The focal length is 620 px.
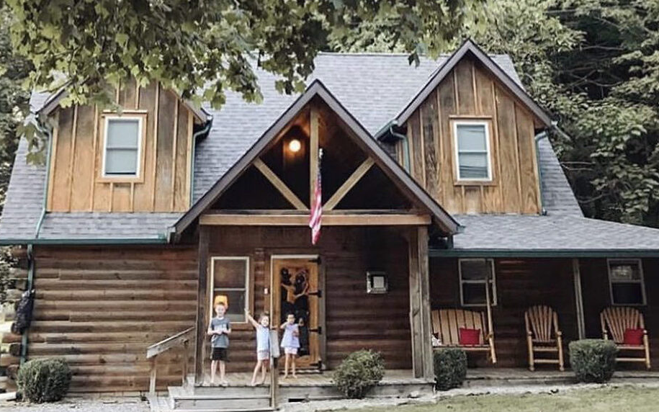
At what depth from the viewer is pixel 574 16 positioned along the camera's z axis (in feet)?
74.5

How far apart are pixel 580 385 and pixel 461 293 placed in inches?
110

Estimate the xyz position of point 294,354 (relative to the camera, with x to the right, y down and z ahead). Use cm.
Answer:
(-59, 256, 1066)

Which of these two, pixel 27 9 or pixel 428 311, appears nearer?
pixel 27 9

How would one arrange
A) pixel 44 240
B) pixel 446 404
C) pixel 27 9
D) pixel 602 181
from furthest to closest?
pixel 602 181 → pixel 44 240 → pixel 446 404 → pixel 27 9

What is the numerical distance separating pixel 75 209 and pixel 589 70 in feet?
64.2

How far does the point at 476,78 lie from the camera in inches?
529

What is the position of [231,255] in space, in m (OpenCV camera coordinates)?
(-1.86, 0.94, 11.79)

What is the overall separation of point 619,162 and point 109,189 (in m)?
15.9

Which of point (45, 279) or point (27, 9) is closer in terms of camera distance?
point (27, 9)

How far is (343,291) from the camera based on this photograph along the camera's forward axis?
469 inches

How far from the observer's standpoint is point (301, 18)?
18.0 ft

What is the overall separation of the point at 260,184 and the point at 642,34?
16938mm

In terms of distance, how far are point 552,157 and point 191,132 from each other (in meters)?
8.35

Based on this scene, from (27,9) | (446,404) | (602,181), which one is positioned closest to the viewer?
(27,9)

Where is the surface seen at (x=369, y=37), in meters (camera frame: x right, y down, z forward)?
(1.46, -6.11, 22.31)

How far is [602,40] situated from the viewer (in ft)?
76.6

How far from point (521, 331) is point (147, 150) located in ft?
26.9

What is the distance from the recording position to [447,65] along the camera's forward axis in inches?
521

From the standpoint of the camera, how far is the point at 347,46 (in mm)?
22741

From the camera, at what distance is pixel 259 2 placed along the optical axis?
5508 mm

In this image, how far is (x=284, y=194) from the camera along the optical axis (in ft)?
32.1

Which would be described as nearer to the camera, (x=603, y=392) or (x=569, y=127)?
(x=603, y=392)
